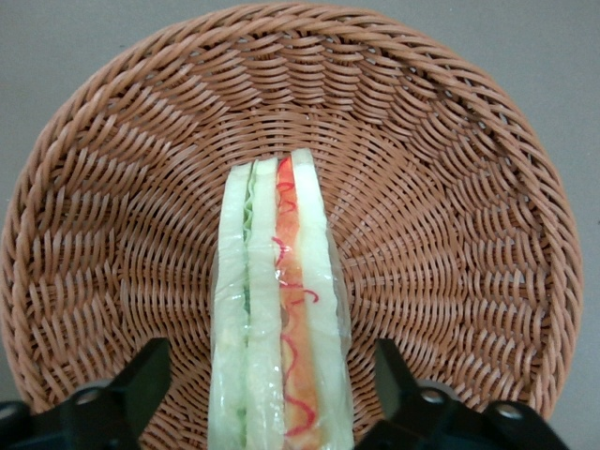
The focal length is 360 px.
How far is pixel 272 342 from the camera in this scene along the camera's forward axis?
13.2 centimetres

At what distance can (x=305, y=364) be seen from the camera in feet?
0.423

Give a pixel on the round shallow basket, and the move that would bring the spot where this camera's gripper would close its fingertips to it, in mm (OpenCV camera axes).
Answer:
(441, 187), offset (96, -78, 55)

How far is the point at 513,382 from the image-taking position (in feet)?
0.645

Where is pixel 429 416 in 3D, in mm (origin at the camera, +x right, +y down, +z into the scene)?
(34, 50, 97)

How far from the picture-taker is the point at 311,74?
7.56 inches

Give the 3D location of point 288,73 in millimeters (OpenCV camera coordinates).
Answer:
(-8, -83, 192)

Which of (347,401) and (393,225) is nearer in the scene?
(347,401)

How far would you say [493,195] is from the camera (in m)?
0.194

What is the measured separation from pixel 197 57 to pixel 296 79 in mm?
52

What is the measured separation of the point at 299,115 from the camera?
0.699 feet

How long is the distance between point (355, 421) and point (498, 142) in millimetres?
190

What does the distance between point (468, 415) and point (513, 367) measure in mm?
118

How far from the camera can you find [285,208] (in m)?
0.160

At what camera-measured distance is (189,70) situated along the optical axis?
18.0cm

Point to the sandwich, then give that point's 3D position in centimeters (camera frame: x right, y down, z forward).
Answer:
[278, 319], at (-0.9, 3.3, 13.6)

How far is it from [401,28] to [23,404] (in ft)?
0.659

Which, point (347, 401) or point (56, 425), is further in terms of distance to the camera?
point (347, 401)

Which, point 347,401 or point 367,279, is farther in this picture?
point 367,279
